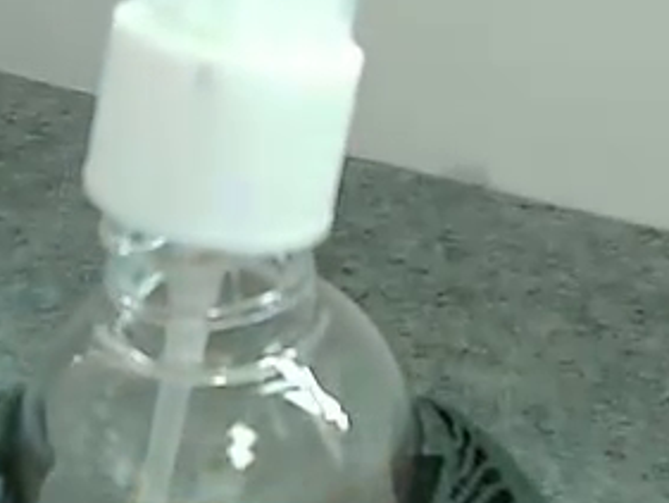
**Camera-to-surface at (446,489) range, in centimetres? Reply in plain English.**
Measured from the camera, the surface at (446,489) is 10.8 centimetres away.

**Roughly how far is the surface at (8,199) from the surface at (505,36) in the actual scene, in centimetres? Reply in plain English.**
In the real scene, the surface at (8,199) and the surface at (505,36) are separated by 14.8 centimetres, point to point.

**How far apart are the surface at (94,489) and the surface at (591,263) in real space, point to point, in centimetres? Reply in plain English.**
The 3D distance between the surface at (94,489) and the surface at (591,263) comes to 20.1 centimetres.

**Next: depth of the surface at (591,263) minus depth of the surface at (477,420). Measure in centimetres. Reply in plain English.**
The offset in depth of the surface at (591,263) relative to the surface at (477,420) is 5.2 centimetres.

